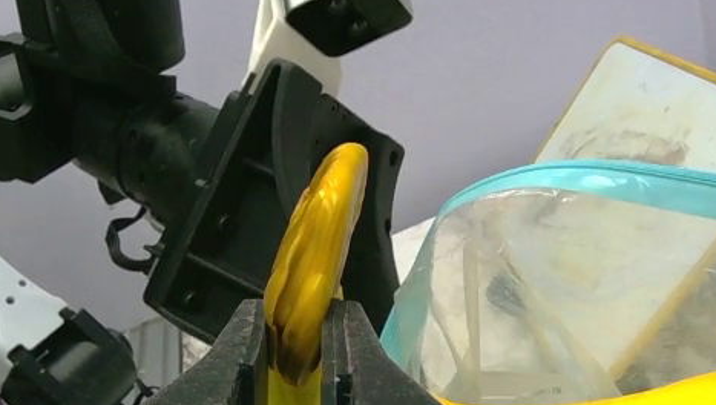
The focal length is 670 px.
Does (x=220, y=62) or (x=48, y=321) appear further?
(x=220, y=62)

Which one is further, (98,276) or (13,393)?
(98,276)

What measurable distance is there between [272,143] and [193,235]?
0.042m

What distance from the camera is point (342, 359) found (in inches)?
4.15

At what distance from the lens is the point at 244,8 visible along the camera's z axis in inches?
27.98

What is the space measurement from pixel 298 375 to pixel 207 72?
0.634 metres

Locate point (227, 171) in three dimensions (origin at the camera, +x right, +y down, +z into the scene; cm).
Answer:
(-4.6, -1.1, 23.2)

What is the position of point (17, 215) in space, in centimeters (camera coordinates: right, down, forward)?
(-37.3, 1.4, 71.2)

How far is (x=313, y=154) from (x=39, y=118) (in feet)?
0.469

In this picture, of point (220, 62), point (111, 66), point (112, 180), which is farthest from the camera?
point (220, 62)

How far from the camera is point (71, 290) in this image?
75.0 cm

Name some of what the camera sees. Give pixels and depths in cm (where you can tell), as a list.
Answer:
- banana stem (315, 240): 13.4 cm
- bag (598, 302)
- zipper (660, 181)

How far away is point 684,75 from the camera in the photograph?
1.523 ft

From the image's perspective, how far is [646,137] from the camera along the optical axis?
473 millimetres

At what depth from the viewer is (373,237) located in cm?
28.2

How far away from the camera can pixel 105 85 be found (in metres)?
0.298

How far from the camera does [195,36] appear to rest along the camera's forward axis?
2.312 feet

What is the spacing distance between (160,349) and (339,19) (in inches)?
22.00
